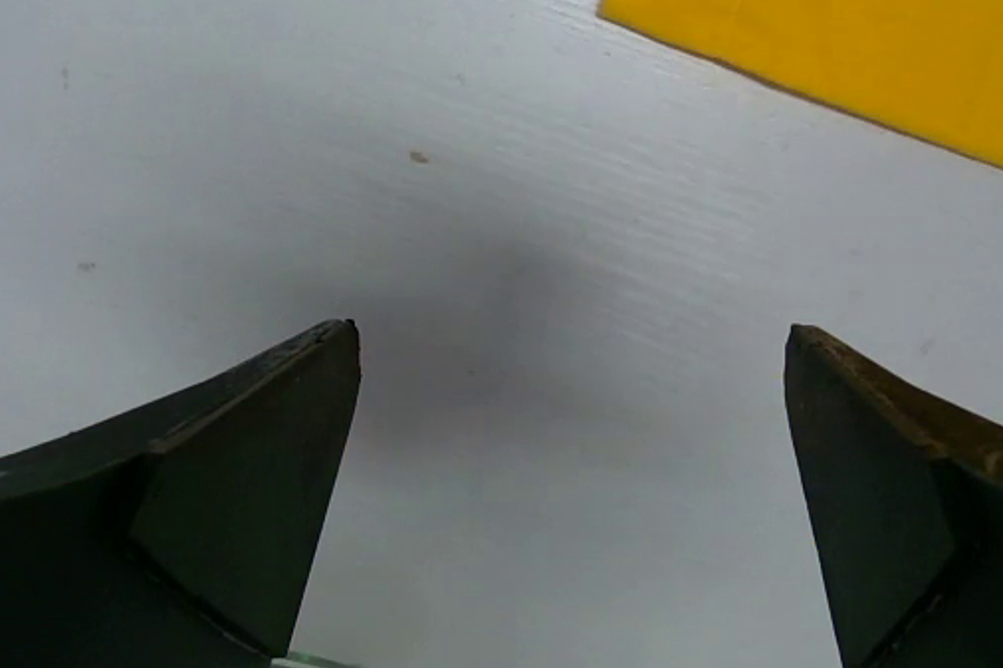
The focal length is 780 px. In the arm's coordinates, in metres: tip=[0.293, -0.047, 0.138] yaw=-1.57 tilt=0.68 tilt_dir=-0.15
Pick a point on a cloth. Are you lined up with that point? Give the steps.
Cloth: at (849, 10)
Going straight down, the gripper lands at: (541, 228)
Gap right in the picture ≈ 0.103 m
Gap up in the picture ≈ 0.073 m
Picture right, in the arm's axes = (cos(yaw), sin(yaw)) = (cos(-1.57), sin(-1.57)) = (0.001, -1.000)
Picture up, in the arm's axes = (-sin(yaw), cos(yaw)) = (1.000, 0.001)
Move = gap right × picture right + gap up × picture up = 0.103 × (0.001, -1.000) + 0.073 × (1.000, 0.001) = (0.073, -0.103) m
Target = tip + move = (0.293, -0.047) + (0.073, -0.103) = (0.366, -0.150) m
Distance to move = √(0.073² + (-0.103)²) = 0.126 m
Lined up (within 0.02 m)? 0.126 ≥ 0.02, so no
